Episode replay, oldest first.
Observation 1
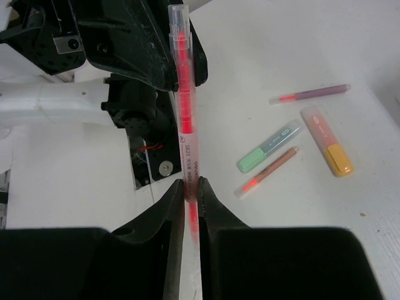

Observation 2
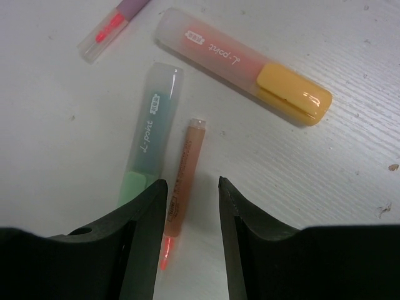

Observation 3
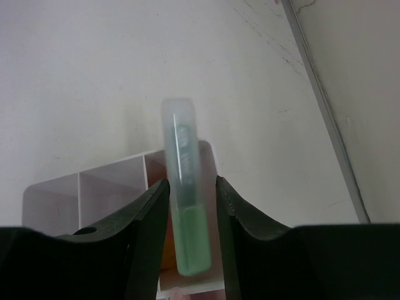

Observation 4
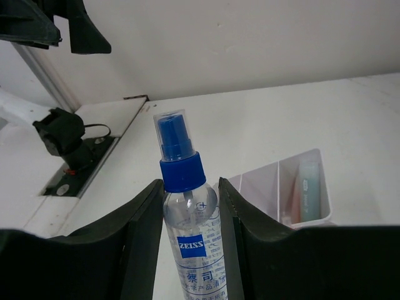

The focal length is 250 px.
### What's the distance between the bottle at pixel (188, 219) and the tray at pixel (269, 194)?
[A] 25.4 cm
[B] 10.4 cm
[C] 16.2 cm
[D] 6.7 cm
[A]

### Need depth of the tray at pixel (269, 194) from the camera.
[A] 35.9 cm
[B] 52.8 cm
[A]

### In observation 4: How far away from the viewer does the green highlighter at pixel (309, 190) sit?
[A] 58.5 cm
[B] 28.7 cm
[B]

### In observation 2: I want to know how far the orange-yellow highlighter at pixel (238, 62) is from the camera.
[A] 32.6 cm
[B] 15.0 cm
[B]

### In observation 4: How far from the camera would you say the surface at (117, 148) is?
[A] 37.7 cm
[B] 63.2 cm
[B]

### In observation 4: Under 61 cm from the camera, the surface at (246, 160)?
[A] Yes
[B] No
[A]

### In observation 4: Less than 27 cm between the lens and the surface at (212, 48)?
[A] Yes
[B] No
[B]

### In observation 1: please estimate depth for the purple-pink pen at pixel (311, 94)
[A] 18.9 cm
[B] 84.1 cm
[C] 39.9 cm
[C]

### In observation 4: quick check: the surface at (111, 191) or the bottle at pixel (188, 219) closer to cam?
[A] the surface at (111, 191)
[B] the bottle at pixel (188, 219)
[B]

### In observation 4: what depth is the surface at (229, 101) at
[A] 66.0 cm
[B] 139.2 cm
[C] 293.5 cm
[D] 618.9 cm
[A]

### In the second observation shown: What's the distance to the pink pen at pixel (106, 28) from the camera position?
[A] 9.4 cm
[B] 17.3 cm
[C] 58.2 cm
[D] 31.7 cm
[B]

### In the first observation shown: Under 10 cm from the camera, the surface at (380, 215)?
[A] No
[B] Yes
[A]

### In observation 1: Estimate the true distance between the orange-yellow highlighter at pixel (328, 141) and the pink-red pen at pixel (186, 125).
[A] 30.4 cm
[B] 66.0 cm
[A]

